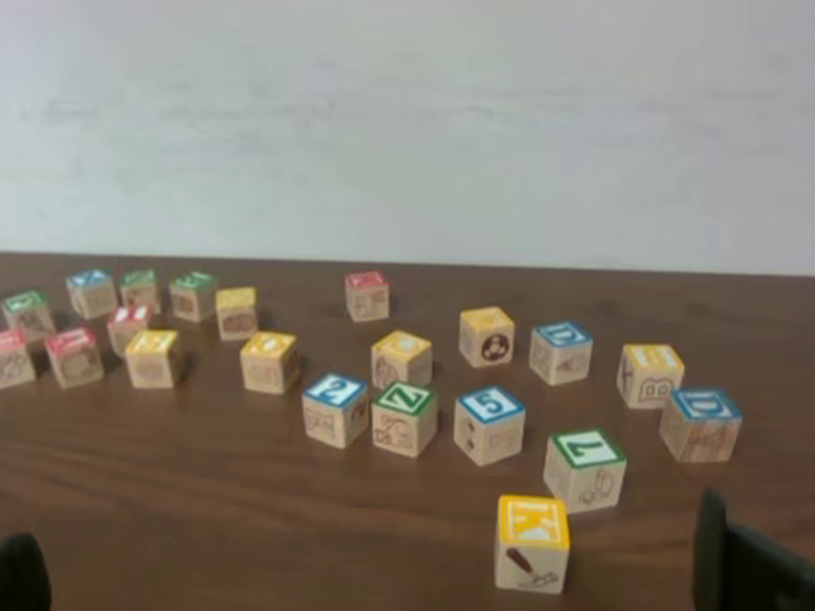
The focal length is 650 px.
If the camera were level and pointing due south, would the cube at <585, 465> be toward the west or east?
west

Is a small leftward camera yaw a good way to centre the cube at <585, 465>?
no

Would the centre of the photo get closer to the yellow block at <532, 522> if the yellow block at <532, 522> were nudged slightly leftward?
yes

